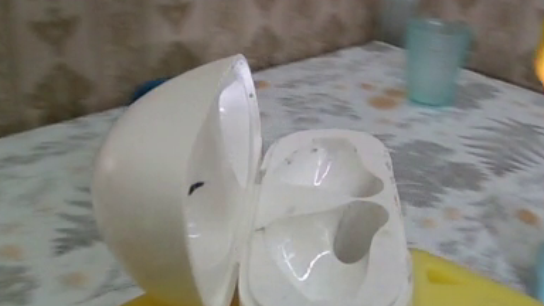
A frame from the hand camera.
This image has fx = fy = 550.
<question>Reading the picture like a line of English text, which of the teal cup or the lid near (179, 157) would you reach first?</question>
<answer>the lid</answer>
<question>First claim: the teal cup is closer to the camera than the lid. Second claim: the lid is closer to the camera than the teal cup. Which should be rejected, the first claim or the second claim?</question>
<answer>the first claim</answer>
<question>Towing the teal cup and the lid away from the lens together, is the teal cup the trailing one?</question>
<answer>no</answer>
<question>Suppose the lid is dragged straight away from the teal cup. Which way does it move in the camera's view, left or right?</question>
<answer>left</answer>
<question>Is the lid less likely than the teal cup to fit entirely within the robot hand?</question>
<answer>no</answer>
